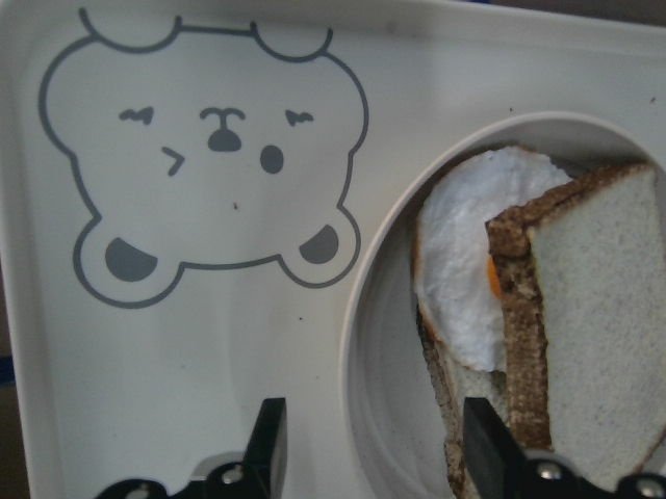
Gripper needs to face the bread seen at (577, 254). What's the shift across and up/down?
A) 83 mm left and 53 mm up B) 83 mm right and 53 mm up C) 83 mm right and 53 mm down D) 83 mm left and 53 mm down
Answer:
B) 83 mm right and 53 mm up
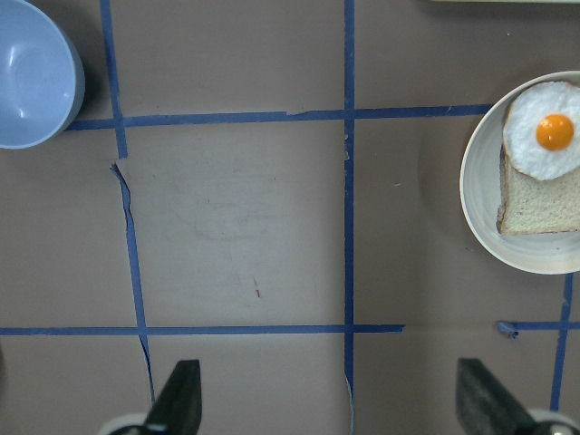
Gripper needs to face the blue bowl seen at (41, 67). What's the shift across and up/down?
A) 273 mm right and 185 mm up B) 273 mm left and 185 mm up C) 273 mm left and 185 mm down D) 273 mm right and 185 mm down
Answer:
B) 273 mm left and 185 mm up
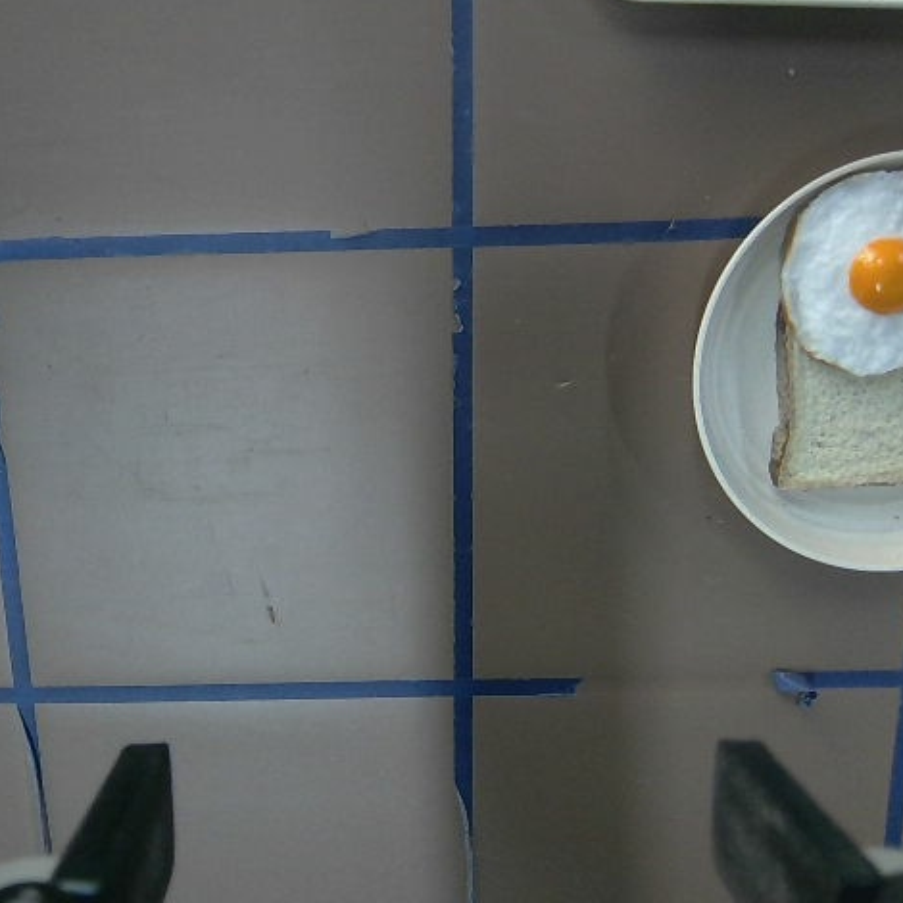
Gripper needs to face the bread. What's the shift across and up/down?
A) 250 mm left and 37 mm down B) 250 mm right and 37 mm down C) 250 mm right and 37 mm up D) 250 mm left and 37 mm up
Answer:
C) 250 mm right and 37 mm up
